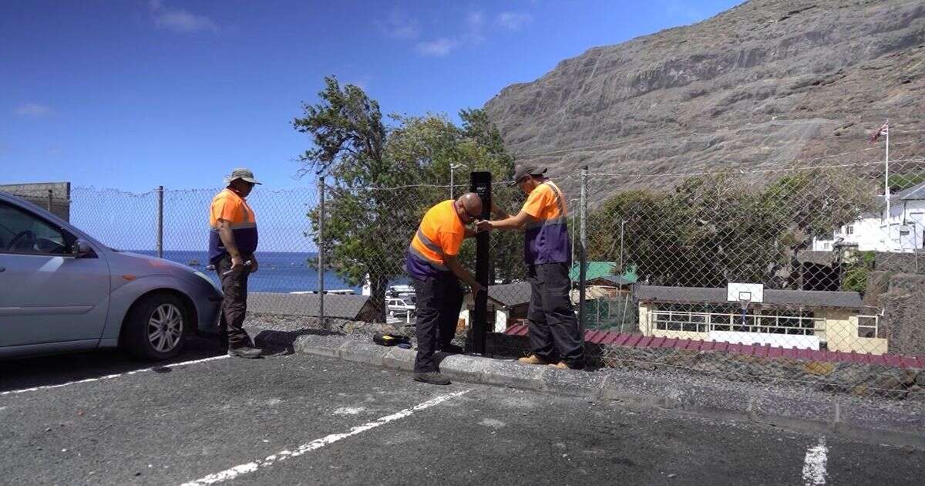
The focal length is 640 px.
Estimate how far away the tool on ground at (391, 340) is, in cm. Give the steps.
Opposite edges: (372, 339), (409, 340)
Physical size ≈ 38.7 cm
Size in the image = √((409 - 372)² + (340 - 339)²) = 37 px
Depth = focal length × physical size / size in the image = 640 × 38.7 / 37 = 669.4 cm
